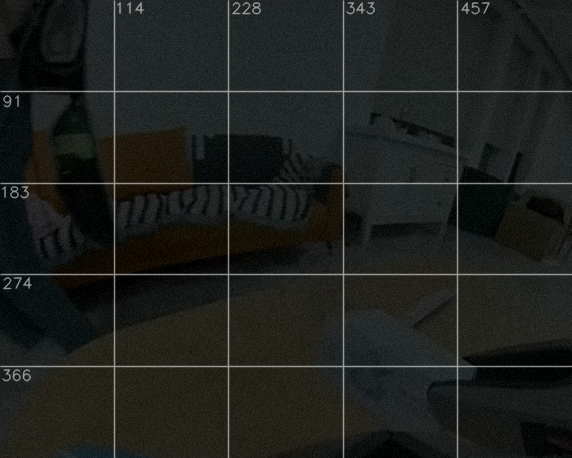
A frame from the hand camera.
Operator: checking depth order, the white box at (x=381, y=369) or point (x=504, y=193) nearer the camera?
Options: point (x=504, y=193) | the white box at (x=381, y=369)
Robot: the white box at (x=381, y=369)
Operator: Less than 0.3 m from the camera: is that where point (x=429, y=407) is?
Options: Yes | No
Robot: Yes
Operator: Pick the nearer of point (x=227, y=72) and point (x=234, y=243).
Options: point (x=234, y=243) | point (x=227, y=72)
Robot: point (x=234, y=243)
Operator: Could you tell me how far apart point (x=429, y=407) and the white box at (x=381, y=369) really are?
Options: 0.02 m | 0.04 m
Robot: 0.04 m
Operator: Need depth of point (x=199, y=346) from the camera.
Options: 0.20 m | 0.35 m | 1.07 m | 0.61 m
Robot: 0.35 m
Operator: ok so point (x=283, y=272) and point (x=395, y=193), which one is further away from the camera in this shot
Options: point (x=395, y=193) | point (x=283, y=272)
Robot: point (x=395, y=193)
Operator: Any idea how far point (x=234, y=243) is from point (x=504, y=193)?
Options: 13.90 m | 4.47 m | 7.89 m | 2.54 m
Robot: 2.54 m
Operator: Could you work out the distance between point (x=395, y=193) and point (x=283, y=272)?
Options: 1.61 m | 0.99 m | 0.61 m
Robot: 0.99 m
